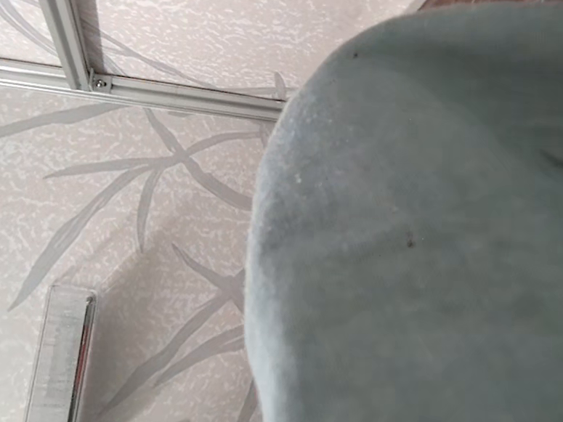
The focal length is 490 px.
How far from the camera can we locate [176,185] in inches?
32.19

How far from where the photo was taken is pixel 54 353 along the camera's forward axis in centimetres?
73.3

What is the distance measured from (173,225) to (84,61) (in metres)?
0.273

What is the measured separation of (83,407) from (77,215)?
264 mm

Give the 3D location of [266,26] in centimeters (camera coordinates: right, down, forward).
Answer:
(-2.0, -23.0, 63.2)

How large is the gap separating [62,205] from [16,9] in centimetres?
27.9

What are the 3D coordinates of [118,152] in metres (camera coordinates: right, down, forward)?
(-0.266, -0.093, 0.800)

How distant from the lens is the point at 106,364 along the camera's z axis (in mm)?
758

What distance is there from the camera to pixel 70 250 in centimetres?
76.5

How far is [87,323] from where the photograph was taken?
0.649 metres

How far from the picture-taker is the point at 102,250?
30.57 inches

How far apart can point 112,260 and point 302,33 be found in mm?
436

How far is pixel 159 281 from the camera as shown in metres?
0.792

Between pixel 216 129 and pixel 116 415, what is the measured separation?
1.452ft

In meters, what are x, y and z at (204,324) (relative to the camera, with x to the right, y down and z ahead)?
(-0.123, 0.166, 0.800)

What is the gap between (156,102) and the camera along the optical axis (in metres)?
0.815

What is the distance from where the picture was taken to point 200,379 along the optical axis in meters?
0.789
